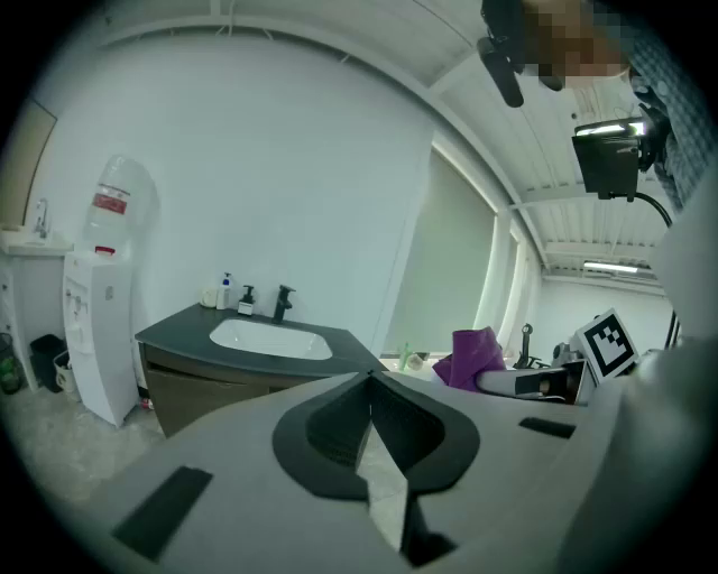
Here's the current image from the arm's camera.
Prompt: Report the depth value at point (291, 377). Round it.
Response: 0.44 metres.

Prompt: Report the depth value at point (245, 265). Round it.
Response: 0.74 metres.

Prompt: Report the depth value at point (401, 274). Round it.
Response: 1.16 metres.

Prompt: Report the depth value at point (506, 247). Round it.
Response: 2.04 metres.

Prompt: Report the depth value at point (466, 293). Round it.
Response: 1.81 metres.

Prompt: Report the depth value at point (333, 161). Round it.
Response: 0.86 metres.

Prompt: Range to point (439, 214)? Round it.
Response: 1.45 metres.

